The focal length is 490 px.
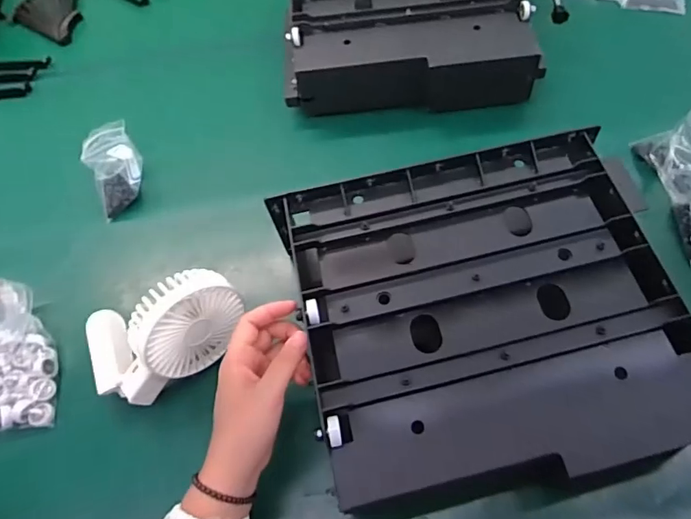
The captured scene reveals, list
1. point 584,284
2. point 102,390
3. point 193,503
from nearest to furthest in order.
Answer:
point 193,503
point 584,284
point 102,390

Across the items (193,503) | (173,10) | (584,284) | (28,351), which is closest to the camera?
(193,503)

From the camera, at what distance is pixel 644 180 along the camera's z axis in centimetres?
61.6

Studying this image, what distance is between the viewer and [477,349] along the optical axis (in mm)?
408

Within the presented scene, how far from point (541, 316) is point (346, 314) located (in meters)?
0.172

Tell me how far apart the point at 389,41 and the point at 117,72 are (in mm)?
489

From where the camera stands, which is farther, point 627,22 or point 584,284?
point 627,22

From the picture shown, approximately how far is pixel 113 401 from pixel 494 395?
1.250 feet

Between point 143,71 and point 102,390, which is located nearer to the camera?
point 102,390

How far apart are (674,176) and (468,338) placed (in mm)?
373

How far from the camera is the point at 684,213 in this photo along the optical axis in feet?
1.767

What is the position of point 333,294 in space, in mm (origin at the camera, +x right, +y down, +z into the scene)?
(-8, 31, 451)

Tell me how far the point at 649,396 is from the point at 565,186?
210mm

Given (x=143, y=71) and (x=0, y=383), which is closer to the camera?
(x=0, y=383)

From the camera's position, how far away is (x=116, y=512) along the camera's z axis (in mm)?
479

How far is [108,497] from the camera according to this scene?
0.485m

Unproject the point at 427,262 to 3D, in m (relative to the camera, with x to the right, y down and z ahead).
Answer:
(0.079, 0.003, 0.457)

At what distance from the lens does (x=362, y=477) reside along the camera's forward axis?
369mm

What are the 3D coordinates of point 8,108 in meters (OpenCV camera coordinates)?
(-0.515, -0.235, 0.807)

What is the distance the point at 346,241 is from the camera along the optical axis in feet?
1.572

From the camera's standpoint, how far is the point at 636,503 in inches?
16.32

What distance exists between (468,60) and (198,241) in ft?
1.361

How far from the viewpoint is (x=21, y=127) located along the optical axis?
77.8 cm
